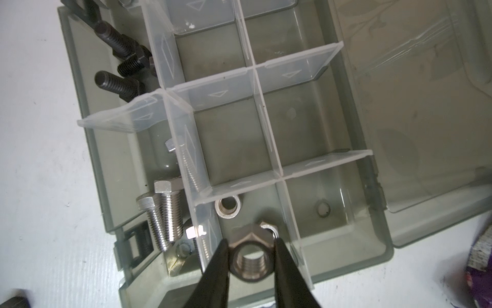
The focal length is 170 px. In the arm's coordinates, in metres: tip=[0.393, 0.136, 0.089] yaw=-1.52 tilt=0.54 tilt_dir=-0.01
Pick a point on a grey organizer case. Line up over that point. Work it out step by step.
Grey organizer case: at (346, 250)
Spot straight below the gripper: (247, 211)
Gap right in the picture ~ 0.081 m
Gap up in the picture ~ -0.024 m
Picture right, in the arm's axes = (cos(yaw), sin(yaw)) = (cos(-1.52), sin(-1.52)) = (0.051, -0.999)
Picture up, in the arm's axes = (-sin(yaw), cos(yaw)) = (0.999, 0.051)
Move = gap right * picture right + gap up * picture up = 0.081 * (0.051, -0.999) + (-0.024) * (0.999, 0.051) = (-0.020, -0.082) m
Target = tip + move = (0.393, 0.136) + (-0.020, -0.082) = (0.373, 0.054) m
Distance to move = sqrt((-0.020)**2 + (-0.082)**2) = 0.084 m
Lined up before the move (within 0.02 m)? 0.084 >= 0.02, so no
